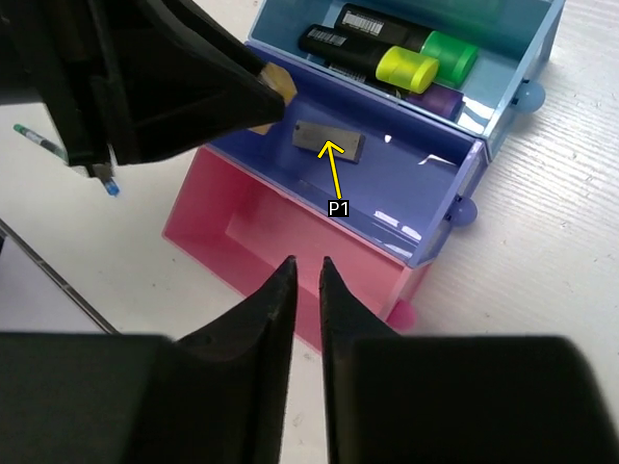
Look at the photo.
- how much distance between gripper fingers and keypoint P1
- 171 mm
